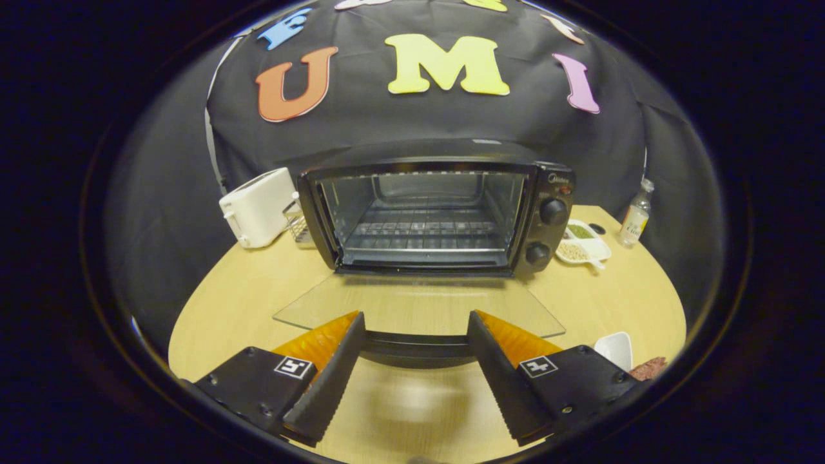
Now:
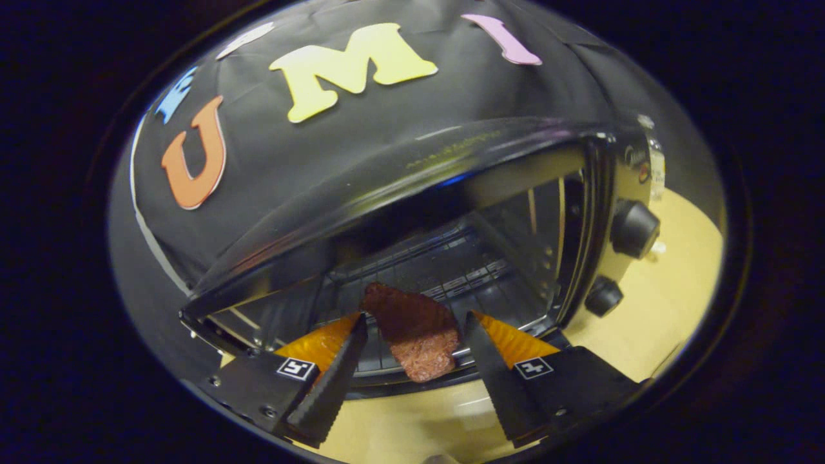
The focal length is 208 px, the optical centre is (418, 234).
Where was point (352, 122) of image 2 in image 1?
[431, 108]
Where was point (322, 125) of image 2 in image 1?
[409, 101]
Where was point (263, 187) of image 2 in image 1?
[344, 129]
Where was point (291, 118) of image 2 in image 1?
[390, 88]
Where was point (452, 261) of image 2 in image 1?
[461, 217]
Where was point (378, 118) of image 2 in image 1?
[451, 113]
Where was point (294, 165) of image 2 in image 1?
[377, 122]
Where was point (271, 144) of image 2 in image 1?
[365, 100]
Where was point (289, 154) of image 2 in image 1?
[376, 113]
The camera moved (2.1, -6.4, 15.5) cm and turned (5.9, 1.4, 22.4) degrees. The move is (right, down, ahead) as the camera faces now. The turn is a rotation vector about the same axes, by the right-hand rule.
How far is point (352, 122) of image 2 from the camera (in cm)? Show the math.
Same point in image 1: (431, 108)
Lens distortion: too large to triangulate
Depth by eye ≈ 35.9 cm
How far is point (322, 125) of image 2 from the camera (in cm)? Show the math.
Same point in image 1: (409, 101)
Lens distortion: too large to triangulate
Depth by eye ≈ 34.5 cm
